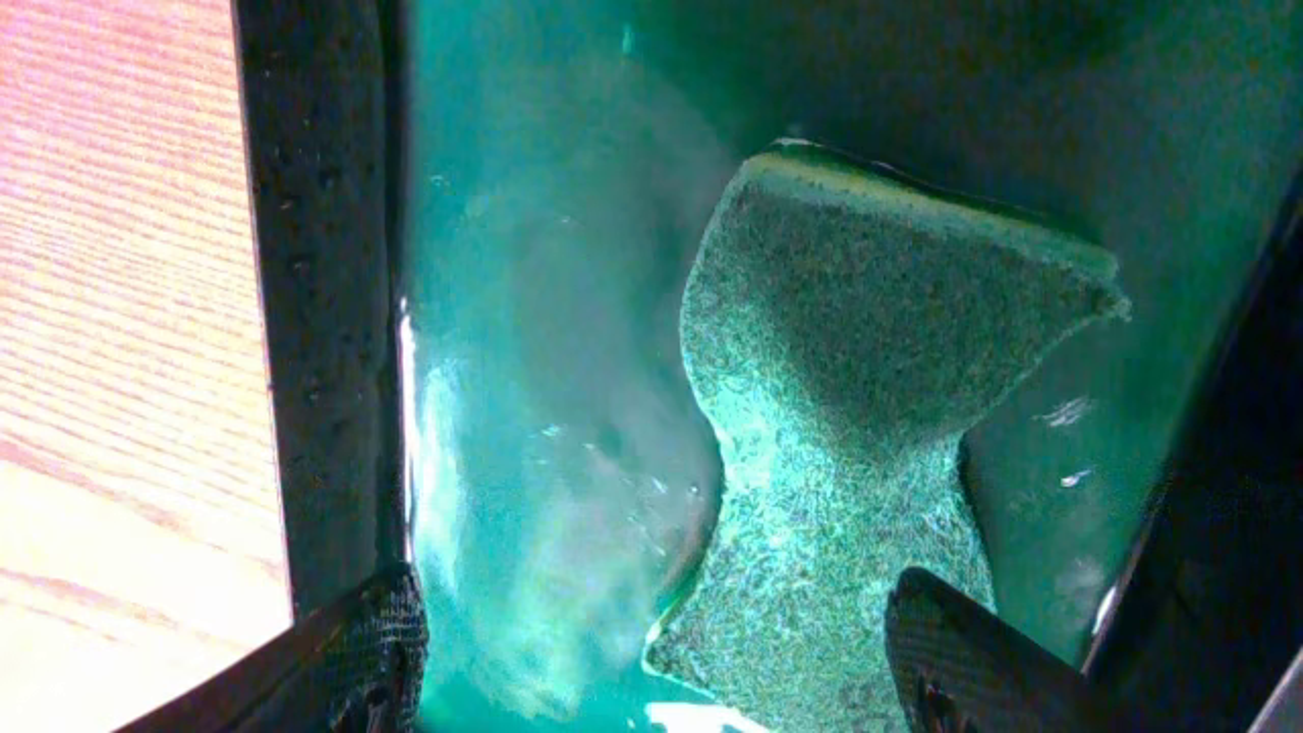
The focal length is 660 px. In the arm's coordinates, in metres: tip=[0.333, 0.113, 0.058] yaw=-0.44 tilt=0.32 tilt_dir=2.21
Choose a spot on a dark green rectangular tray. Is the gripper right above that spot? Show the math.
Dark green rectangular tray: at (510, 306)
Spot straight below the gripper: (729, 434)
Gap right in the picture ≈ -0.054 m
Gap up in the picture ≈ 0.026 m
Picture right, in the arm's axes = (cos(yaw), sin(yaw)) = (cos(-0.44), sin(-0.44)) = (0.905, -0.426)
Picture up, in the arm's axes = (-sin(yaw), cos(yaw)) = (0.426, 0.905)
Move = gap right × picture right + gap up × picture up = -0.054 × (0.905, -0.426) + 0.026 × (0.426, 0.905) = (-0.038, 0.047) m
New position = tip + move = (0.333, 0.113) + (-0.038, 0.047) = (0.295, 0.160) m
Distance to move = √((-0.038)² + 0.047²) = 0.060 m
Lined up (within 0.02 m)? 0.060 ≥ 0.02, so no
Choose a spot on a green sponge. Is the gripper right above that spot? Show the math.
Green sponge: at (856, 408)
Spot straight below the gripper: (729, 434)
Gap right in the picture ≈ 0.026 m
Gap up in the picture ≈ 0.020 m
Picture right, in the arm's axes = (cos(yaw), sin(yaw)) = (cos(-0.44), sin(-0.44)) = (0.905, -0.426)
Picture up, in the arm's axes = (-sin(yaw), cos(yaw)) = (0.426, 0.905)
Move = gap right × picture right + gap up × picture up = 0.026 × (0.905, -0.426) + 0.020 × (0.426, 0.905) = (0.032, 0.007) m
New position = tip + move = (0.333, 0.113) + (0.032, 0.007) = (0.365, 0.120) m
Distance to move = √(0.032² + 0.007²) = 0.033 m
Lined up (within 0.02 m)? 0.033 ≥ 0.02, so no
